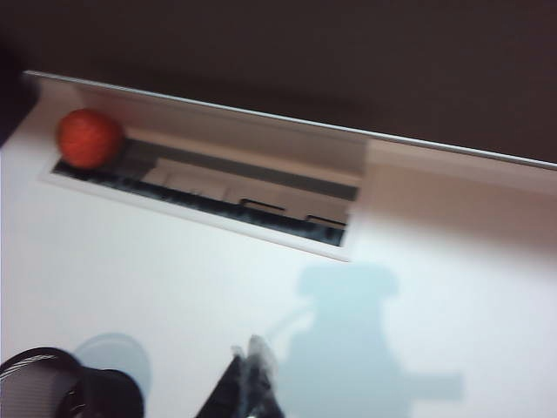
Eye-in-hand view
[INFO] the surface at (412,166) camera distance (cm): 44.2
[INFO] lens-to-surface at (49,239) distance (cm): 45.5
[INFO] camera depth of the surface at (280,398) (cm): 34.4
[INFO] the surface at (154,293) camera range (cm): 40.6
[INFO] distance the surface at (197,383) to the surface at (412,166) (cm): 31.2
